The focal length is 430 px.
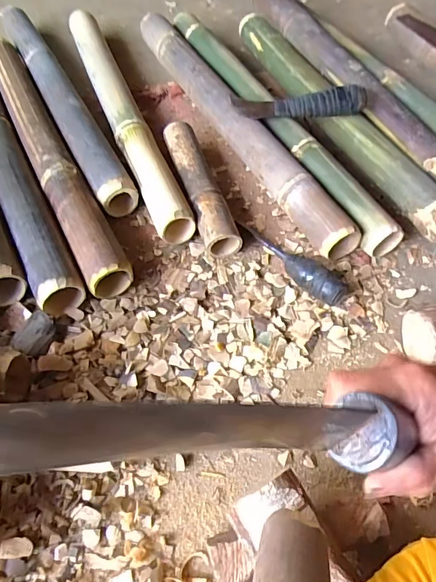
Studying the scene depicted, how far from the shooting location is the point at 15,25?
2.940 feet

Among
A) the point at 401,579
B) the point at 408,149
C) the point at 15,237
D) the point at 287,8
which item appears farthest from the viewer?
the point at 287,8

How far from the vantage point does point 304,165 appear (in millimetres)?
620

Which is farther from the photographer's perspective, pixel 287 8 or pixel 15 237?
pixel 287 8

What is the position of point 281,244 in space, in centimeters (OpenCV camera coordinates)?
(9.0, -6.5, 60.3)

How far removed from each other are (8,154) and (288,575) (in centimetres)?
64.4

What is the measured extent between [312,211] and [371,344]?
0.603 ft

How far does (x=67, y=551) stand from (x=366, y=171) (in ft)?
2.030

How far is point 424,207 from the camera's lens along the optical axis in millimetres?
572

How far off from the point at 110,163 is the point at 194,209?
5.60 inches

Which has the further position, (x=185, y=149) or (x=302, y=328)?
(x=185, y=149)

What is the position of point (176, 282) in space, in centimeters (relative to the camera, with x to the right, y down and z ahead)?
(-5.5, -1.1, 57.1)

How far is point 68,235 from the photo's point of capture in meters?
0.564

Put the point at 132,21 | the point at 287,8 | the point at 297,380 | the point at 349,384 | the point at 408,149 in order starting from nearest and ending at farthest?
1. the point at 349,384
2. the point at 297,380
3. the point at 408,149
4. the point at 287,8
5. the point at 132,21

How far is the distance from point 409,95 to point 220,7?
554 millimetres

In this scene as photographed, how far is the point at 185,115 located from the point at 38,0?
0.601 metres

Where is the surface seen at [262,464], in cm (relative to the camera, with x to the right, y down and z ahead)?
(4.8, 18.4, 45.2)

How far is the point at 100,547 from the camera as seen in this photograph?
1.356 ft

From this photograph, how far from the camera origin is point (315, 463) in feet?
1.480

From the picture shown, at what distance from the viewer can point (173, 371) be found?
50.5cm

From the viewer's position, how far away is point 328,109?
0.636m

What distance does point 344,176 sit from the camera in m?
0.599

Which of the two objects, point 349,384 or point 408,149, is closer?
point 349,384
